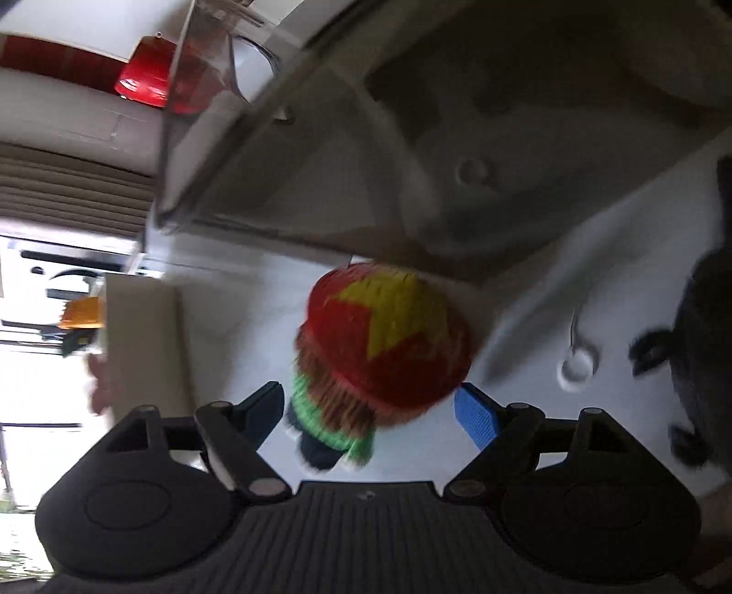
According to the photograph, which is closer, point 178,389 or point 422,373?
point 422,373

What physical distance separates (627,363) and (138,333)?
1.297 feet

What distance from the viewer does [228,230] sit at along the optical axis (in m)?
0.261

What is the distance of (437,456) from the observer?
147 millimetres

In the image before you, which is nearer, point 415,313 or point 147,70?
point 415,313

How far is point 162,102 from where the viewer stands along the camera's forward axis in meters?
0.906

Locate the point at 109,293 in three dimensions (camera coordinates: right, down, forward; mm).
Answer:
(-279, -18, 281)

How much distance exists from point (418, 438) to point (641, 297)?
0.389 feet

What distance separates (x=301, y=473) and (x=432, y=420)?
0.102 meters

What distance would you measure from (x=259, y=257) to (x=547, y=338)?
0.621ft

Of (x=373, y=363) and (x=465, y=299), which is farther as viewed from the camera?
(x=465, y=299)

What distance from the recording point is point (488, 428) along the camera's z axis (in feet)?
0.314

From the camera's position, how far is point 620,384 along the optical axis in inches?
3.99

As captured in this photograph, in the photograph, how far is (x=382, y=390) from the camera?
0.108 m

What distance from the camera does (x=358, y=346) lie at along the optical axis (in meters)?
0.110

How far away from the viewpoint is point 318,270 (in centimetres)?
19.4

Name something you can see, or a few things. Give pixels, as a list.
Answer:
- dark plush toy (705, 320)

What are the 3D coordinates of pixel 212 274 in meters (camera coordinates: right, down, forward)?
(-0.136, -0.031, 0.267)
